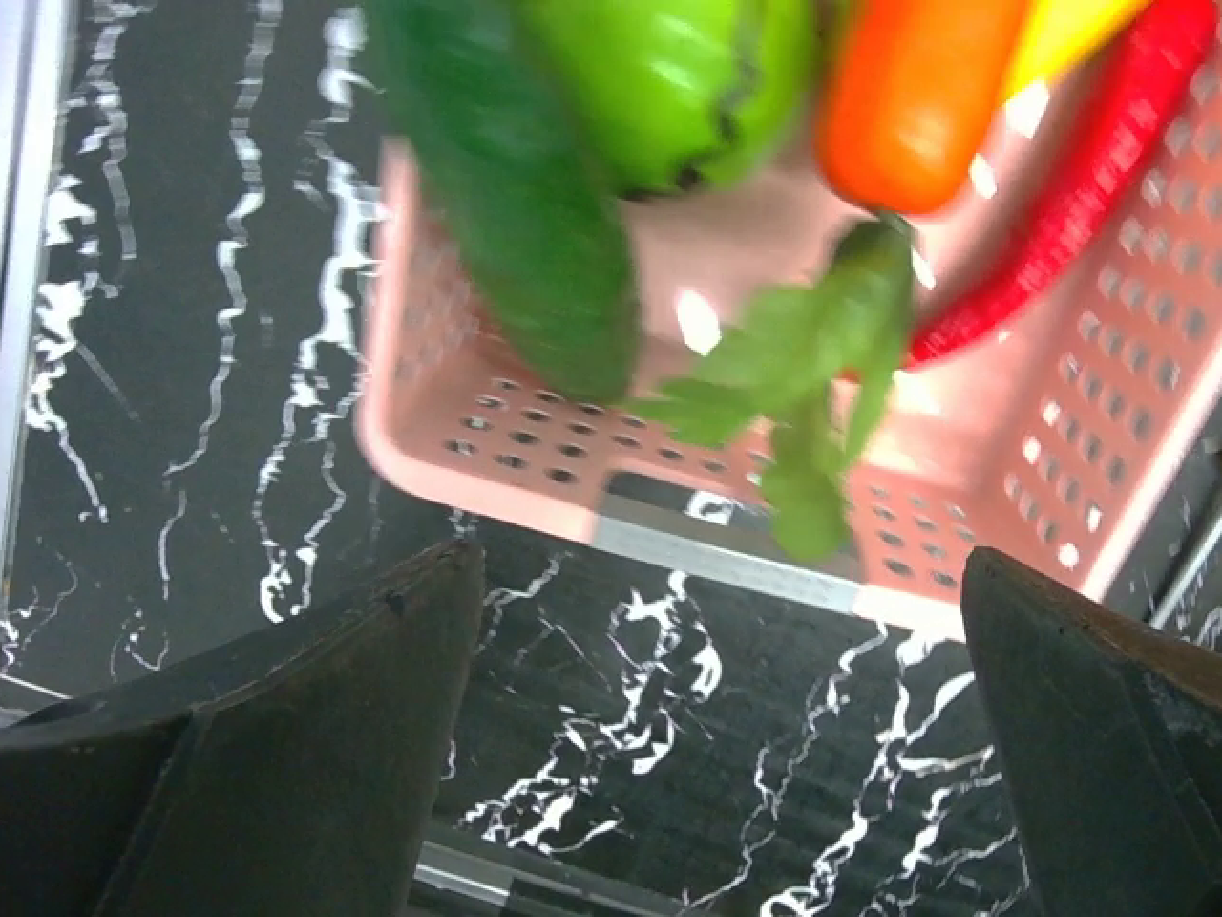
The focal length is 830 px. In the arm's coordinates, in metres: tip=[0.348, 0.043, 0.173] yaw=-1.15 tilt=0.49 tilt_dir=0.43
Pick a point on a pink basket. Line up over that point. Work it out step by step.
Pink basket: pixel (1159, 383)
Spot straight below the gripper: (724, 451)
Offset right in the image ≈ 0.118 m
Offset up in the image ≈ 0.010 m
Image right, in the arm's axes = (cos(yaw), sin(yaw)) = (cos(-1.15), sin(-1.15)) = (0.408, -0.913)
Image up, in the arm's axes = (-sin(yaw), cos(yaw)) = (0.913, 0.408)
Move = offset right * image right + offset up * image up = 0.118 * (0.408, -0.913) + 0.010 * (0.913, 0.408) = (0.057, -0.104) m
New position = tip + move = (0.348, 0.043) + (0.057, -0.104) = (0.405, -0.061) m
Distance to move = sqrt(0.057^2 + (-0.104)^2) = 0.119 m
Already lined up (within 0.02 m)? 0.119 >= 0.02, so no
